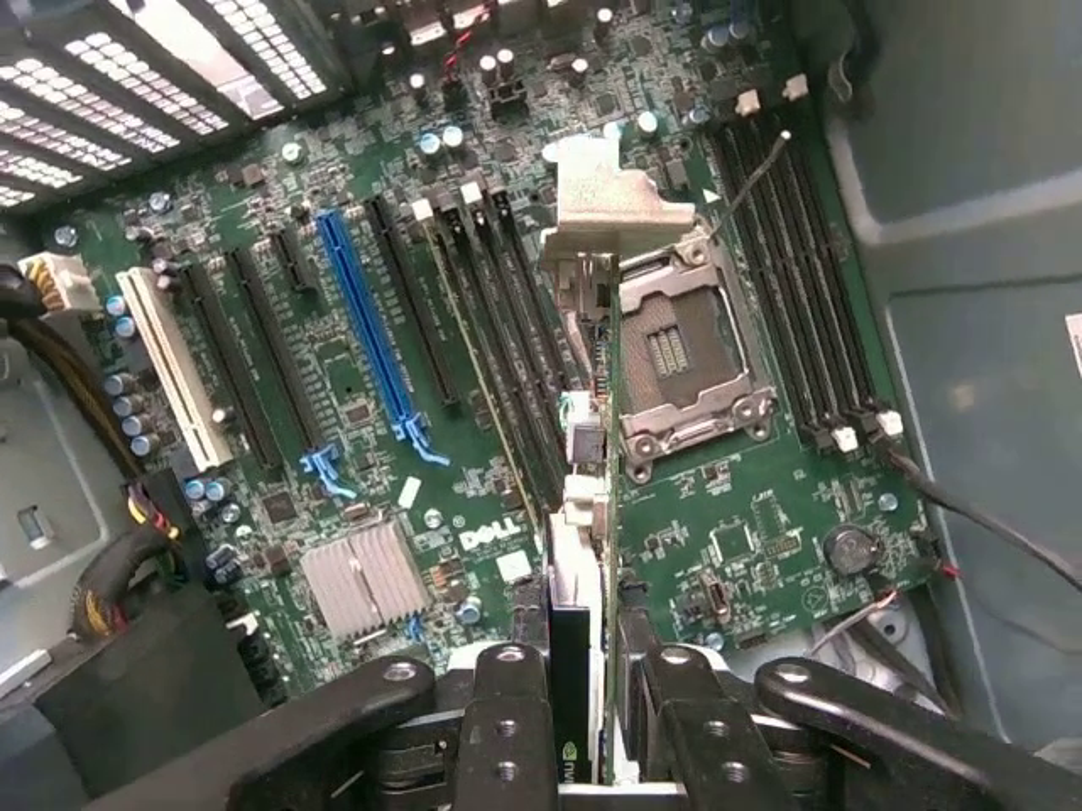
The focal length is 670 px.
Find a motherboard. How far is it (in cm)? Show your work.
Position in the image: (335, 338)
Edge pixels: (146, 462), (860, 265)
Size in pixels = sqrt((860 - 146)^2 + (462 - 265)^2) = 741 px
Physical size: about 32.2 cm
Depth = focal length * physical size / size in pixels = 670 * 32.2 / 741 = 29.1 cm
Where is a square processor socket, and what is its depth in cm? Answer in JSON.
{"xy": [697, 387], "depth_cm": 28.8}
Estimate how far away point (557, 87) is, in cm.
27.4
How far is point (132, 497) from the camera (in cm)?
25.9
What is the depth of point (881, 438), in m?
0.275
